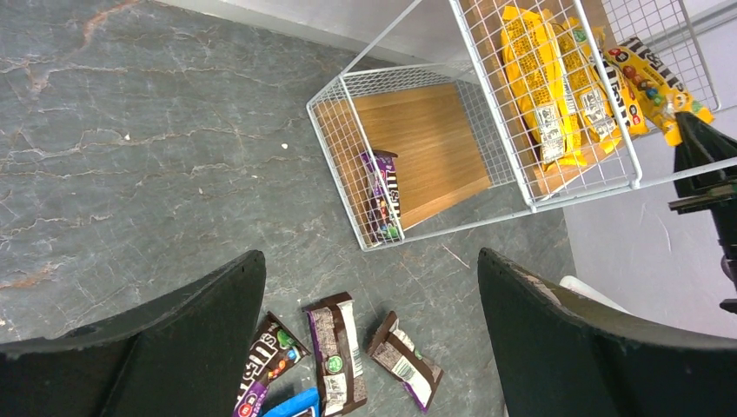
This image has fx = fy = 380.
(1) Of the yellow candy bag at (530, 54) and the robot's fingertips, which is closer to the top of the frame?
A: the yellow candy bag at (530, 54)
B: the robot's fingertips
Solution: A
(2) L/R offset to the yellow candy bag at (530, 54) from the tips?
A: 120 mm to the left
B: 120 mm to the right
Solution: B
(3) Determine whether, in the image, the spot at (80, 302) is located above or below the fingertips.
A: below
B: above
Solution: A
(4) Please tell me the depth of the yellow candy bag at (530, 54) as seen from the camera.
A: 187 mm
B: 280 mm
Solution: B
